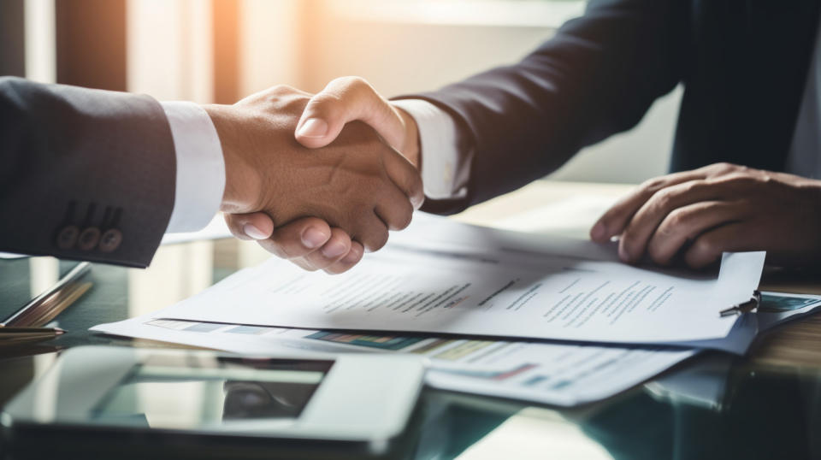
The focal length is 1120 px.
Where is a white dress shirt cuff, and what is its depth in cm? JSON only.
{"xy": [195, 167], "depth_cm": 60.3}
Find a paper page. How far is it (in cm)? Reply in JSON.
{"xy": [481, 294], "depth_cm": 60.0}
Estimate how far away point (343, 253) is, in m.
0.661
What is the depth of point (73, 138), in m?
0.553
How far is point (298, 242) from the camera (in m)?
0.656
